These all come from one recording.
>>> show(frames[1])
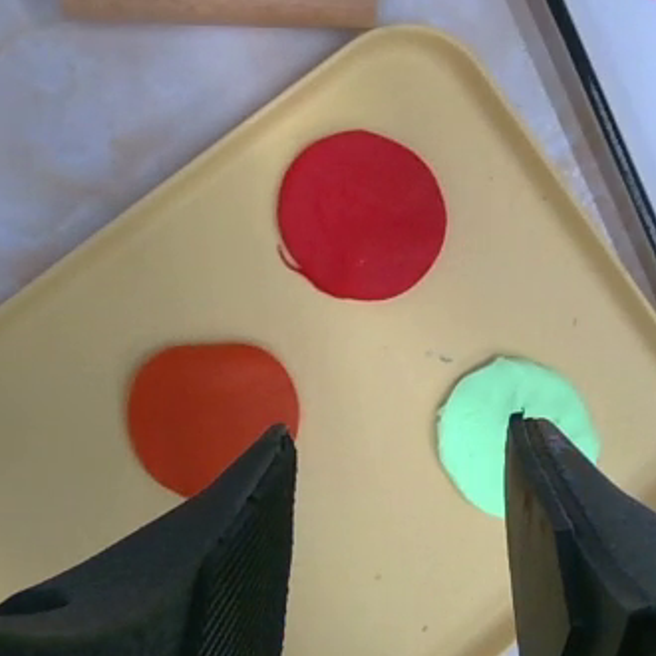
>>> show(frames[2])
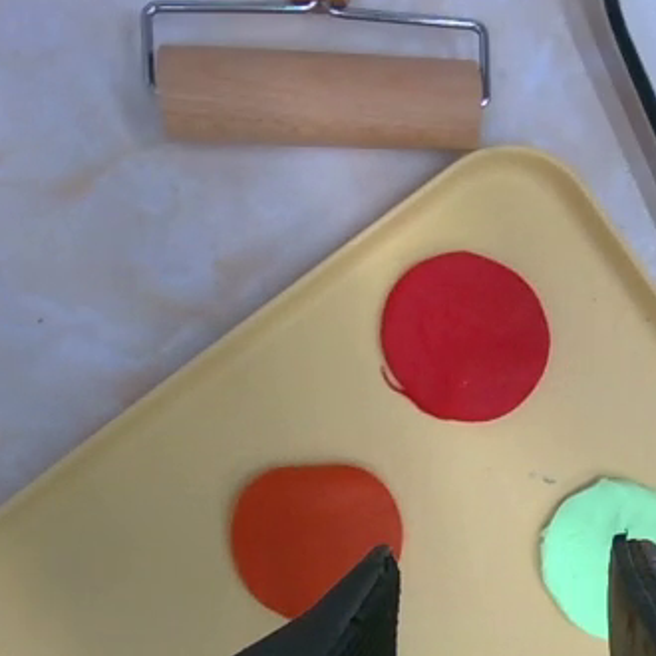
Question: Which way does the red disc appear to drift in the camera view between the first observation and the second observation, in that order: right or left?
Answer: right

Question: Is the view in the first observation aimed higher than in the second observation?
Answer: no

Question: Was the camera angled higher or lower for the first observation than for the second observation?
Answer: lower

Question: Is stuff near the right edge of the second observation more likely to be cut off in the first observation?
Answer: no

